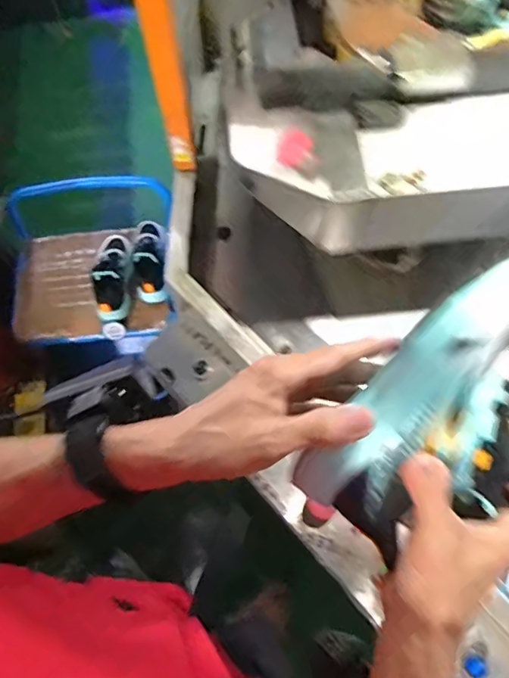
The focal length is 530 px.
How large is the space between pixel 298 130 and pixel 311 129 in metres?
0.014

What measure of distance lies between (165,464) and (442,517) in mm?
164

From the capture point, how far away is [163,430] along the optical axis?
1.069 ft

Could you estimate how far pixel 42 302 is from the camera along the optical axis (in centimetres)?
119.4

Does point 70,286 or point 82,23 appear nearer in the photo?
point 70,286

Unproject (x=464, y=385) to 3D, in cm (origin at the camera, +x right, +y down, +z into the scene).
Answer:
(12.1, 2.7, 30.6)

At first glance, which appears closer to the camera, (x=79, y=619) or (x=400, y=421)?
(x=400, y=421)

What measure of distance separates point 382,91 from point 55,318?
86.6cm

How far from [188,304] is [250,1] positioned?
0.440 meters

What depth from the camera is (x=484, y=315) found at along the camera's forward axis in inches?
11.67

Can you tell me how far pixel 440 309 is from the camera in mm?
295

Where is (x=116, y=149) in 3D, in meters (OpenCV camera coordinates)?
(-0.520, -0.714, 2.000)

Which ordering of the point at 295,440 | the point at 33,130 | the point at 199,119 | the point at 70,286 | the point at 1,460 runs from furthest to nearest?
the point at 33,130 > the point at 70,286 > the point at 199,119 > the point at 1,460 > the point at 295,440

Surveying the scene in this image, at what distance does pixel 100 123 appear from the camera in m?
1.998

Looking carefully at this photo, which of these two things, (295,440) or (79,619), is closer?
(295,440)

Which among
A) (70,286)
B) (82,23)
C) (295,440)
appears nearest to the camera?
(295,440)

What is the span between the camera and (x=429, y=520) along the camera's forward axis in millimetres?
305

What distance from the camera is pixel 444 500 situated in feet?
1.002

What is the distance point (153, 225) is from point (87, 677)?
1.029 metres

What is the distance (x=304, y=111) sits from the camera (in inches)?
23.03

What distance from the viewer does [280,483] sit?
690 millimetres

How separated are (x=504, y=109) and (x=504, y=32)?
136 millimetres

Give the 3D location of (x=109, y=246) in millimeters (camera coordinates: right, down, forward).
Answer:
(-325, -208, 1193)
